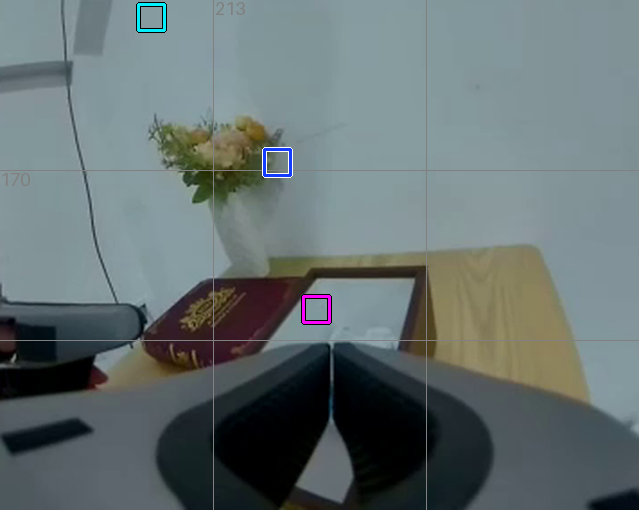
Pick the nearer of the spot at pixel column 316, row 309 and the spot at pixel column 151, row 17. spot at pixel column 316, row 309
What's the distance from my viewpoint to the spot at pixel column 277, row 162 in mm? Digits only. 480
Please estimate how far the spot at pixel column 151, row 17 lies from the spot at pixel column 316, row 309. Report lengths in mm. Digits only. 770
